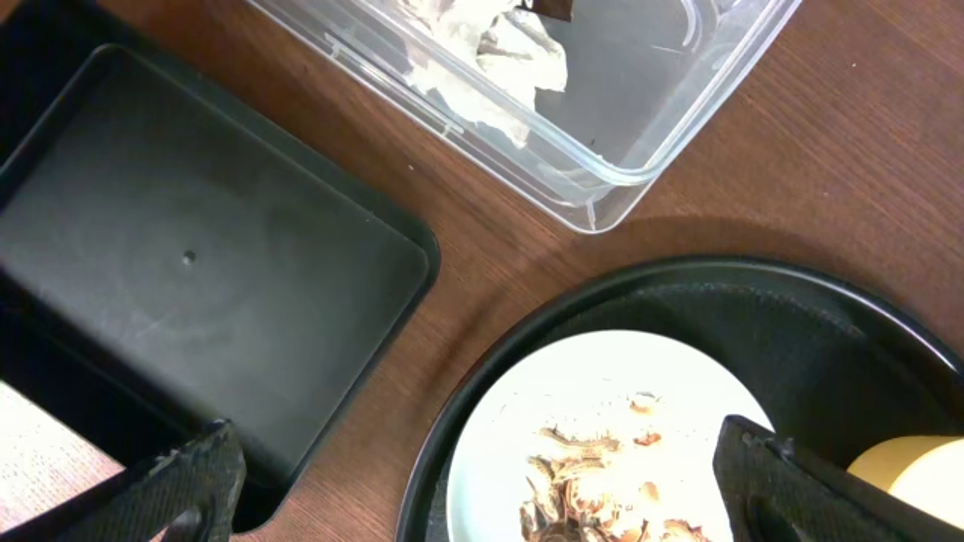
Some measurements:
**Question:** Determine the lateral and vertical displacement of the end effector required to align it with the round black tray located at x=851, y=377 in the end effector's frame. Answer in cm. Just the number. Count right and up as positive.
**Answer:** [21.9, -11.0]

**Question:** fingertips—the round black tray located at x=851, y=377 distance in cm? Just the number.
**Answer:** 29.4

